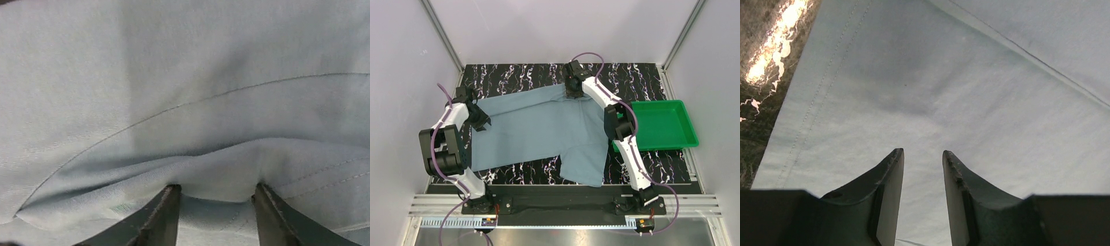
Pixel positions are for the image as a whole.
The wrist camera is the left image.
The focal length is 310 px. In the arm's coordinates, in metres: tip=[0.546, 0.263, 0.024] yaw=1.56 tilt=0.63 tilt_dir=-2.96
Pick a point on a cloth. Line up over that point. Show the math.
Cloth: pixel (224, 55)
Going straight down, the gripper lands at: (216, 192)
Offset right in the picture: about 0.003 m
Offset up in the picture: about 0.064 m
Picture right, in the arm's axes = (cos(yaw), sin(yaw)) = (cos(1.56), sin(1.56)) = (0.011, 1.000)
Picture up, in the arm's axes = (-sin(yaw), cos(yaw)) = (-1.000, 0.011)
Move = offset right * picture right + offset up * picture up = 0.003 * (0.011, 1.000) + 0.064 * (-1.000, 0.011) = (-0.064, 0.004) m
Goal = tip + move = (0.546, 0.263) + (-0.064, 0.004) = (0.482, 0.267) m
Distance to move = sqrt((-0.064)^2 + 0.004^2) = 0.064 m
Already lined up (within 0.02 m)? 0.064 >= 0.02, so no
